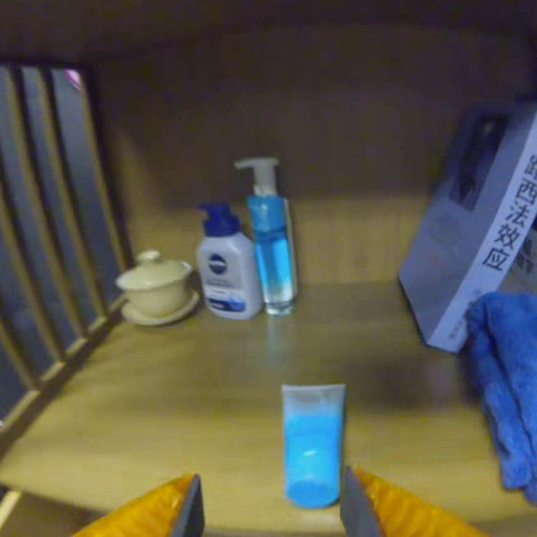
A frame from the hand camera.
Is the small white bottle more than 8 centimetres in width?
no

need distance the small white bottle at pixel (225,255) to the tube at pixel (313,490)
A rough figure will do. Spell it out.
twenty-eight centimetres

